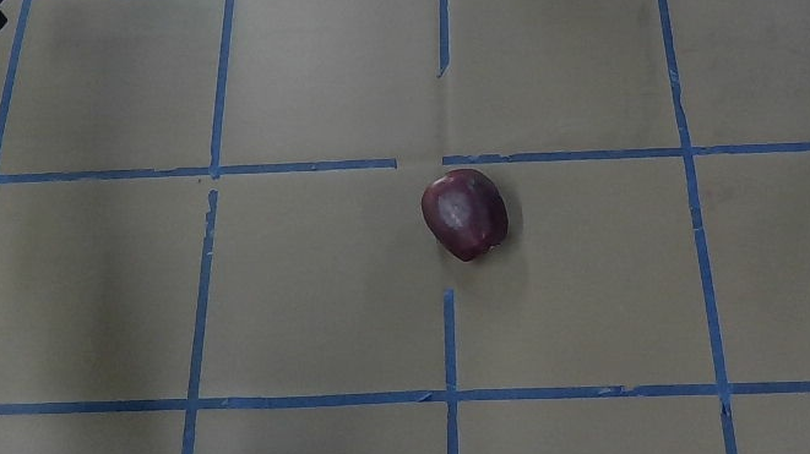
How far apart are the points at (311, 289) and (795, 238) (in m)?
0.47
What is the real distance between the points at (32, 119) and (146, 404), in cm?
35.2
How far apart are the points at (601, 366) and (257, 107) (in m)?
0.45
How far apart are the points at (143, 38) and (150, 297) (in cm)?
30.8
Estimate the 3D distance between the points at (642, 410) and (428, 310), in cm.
21.7
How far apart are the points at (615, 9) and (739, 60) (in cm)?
14.3
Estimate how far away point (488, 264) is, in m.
0.83
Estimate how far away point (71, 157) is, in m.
0.91
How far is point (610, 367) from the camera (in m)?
0.79
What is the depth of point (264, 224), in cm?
86.7
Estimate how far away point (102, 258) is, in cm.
86.2
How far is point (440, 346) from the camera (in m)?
0.81
